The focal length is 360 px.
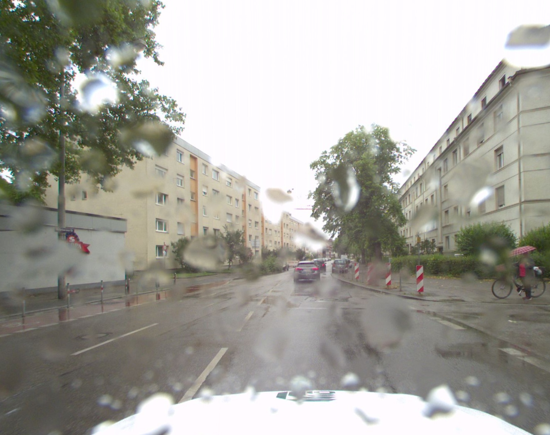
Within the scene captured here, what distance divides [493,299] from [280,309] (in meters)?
7.05

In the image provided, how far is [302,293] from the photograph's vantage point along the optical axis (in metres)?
22.6

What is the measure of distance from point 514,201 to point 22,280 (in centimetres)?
3011

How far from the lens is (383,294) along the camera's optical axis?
53.1 feet

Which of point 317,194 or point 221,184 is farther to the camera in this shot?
point 221,184

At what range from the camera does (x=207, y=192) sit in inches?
1990

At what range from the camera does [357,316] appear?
19.0 meters

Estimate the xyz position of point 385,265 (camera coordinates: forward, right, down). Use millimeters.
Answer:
(16299, 5190, 2221)

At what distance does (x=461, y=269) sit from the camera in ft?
66.9

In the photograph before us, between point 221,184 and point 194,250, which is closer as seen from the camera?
point 194,250

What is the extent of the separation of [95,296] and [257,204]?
183 ft

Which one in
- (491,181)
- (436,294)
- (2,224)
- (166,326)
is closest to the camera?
(166,326)

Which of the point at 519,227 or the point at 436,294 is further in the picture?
the point at 519,227

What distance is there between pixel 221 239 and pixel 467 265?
33026 mm

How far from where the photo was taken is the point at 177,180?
140ft

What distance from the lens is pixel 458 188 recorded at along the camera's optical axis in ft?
127

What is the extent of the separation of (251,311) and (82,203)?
3462 centimetres

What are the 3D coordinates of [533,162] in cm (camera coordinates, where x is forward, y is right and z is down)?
(2297, 1707, -355)

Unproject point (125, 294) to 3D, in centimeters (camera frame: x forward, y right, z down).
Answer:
(1804, -733, 377)

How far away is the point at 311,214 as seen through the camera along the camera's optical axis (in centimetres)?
4461

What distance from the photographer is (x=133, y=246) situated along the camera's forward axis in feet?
120

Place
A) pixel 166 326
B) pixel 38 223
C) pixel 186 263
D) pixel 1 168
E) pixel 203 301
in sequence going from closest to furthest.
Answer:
pixel 166 326, pixel 203 301, pixel 38 223, pixel 1 168, pixel 186 263

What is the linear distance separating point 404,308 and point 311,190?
92.8ft
